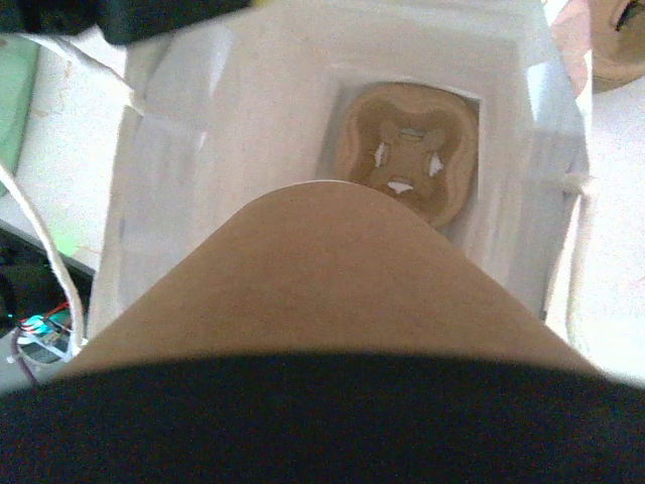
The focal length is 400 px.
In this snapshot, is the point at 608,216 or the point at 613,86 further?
the point at 608,216

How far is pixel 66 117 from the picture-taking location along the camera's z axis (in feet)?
1.421

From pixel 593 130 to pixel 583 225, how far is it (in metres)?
0.075

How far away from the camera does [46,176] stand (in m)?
0.449

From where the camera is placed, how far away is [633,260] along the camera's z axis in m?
0.315

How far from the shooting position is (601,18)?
10.53 inches

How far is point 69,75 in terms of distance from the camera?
425mm

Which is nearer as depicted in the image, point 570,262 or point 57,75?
point 570,262

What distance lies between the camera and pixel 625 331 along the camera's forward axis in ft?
1.059

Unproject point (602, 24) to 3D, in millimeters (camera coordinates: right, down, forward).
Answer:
(192, -148, 268)

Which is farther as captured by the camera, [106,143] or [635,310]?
[106,143]

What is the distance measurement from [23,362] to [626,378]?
2.101ft

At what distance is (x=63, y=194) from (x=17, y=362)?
22.2 cm

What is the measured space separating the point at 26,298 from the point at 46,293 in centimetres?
2.6

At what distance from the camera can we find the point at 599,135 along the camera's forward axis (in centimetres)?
31.0

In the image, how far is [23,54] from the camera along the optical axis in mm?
415

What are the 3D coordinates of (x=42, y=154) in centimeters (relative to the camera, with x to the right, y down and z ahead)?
(-31.7, -9.9, 44.7)
